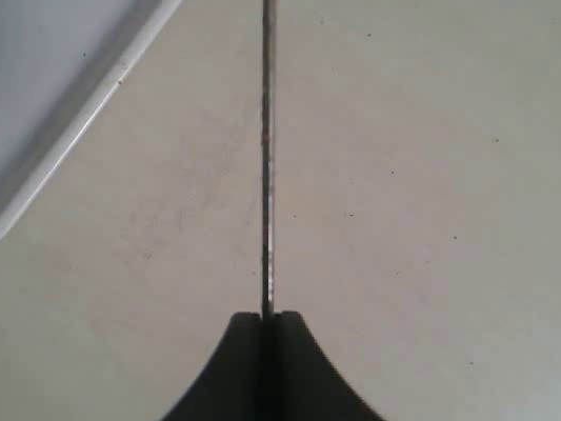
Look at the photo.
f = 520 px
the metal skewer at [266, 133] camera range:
9.4in
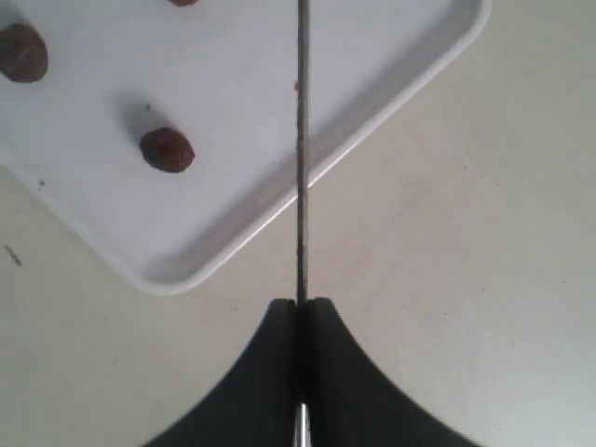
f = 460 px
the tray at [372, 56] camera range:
9.9in
